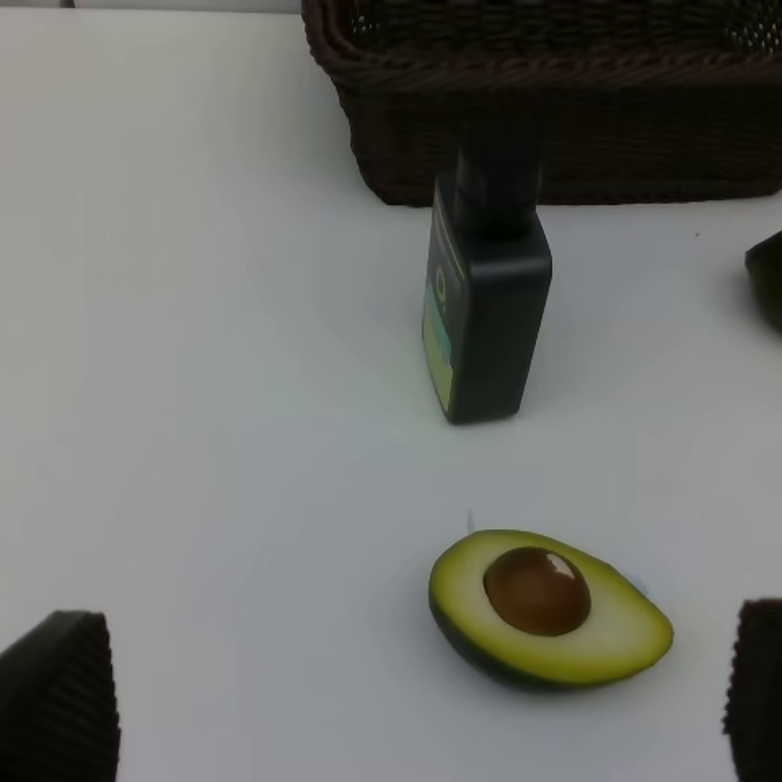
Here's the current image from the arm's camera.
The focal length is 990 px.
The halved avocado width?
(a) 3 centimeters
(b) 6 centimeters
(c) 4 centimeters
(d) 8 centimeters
b

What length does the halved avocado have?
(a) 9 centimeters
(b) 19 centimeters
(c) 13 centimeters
a

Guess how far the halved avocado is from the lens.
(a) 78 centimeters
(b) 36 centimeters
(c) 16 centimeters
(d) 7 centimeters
b

